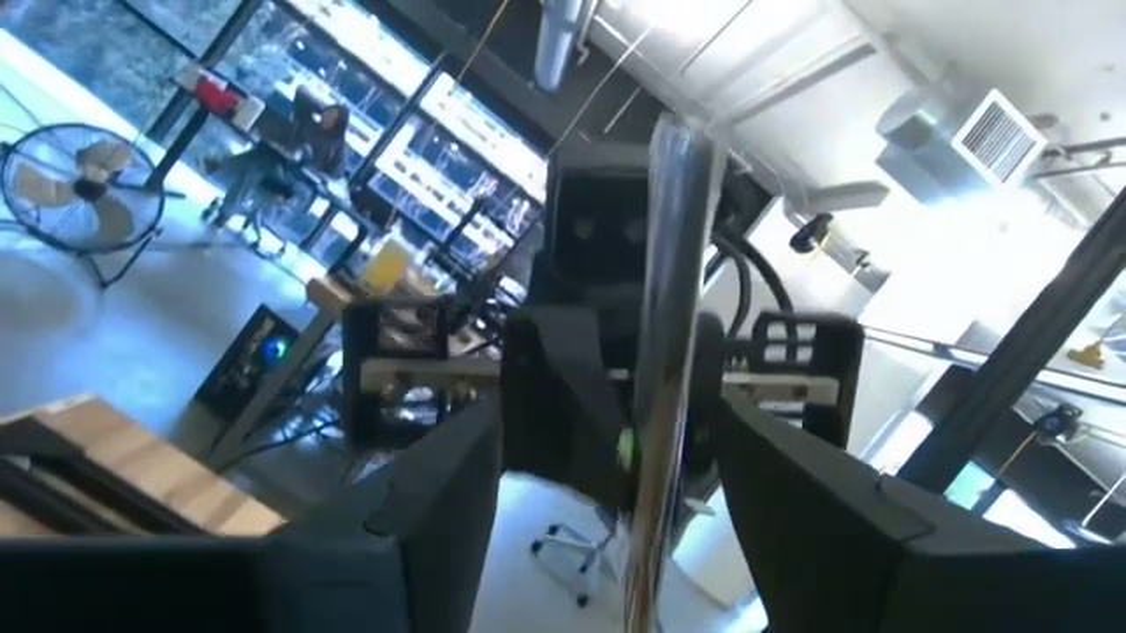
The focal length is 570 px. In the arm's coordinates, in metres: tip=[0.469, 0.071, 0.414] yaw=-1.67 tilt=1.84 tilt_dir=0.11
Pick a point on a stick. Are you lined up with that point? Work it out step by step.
Stick: pixel (665, 334)
Going straight down, the gripper lands at: (619, 421)
Gap right in the picture ≈ -0.004 m
Gap up in the picture ≈ -0.008 m, after correcting for the viewing angle (in raw pixels, the point is above the landing spot)
Picture right, in the arm's axes = (cos(yaw), sin(yaw)) = (cos(-1.67), sin(-1.67)) = (-0.099, -0.995)
Picture up, in the arm's axes = (-sin(yaw), cos(yaw)) = (0.995, -0.099)
Move = gap right * picture right + gap up * picture up = -0.004 * (-0.099, -0.995) + (-0.008) * (0.995, -0.099) = (-0.008, 0.005) m
New position = tip + move = (0.469, 0.071) + (-0.008, 0.005) = (0.461, 0.076) m
Length of the move = sqrt((-0.008)^2 + 0.005^2) = 0.009 m
Lined up (within 0.02 m)? 0.009 < 0.02, so yes
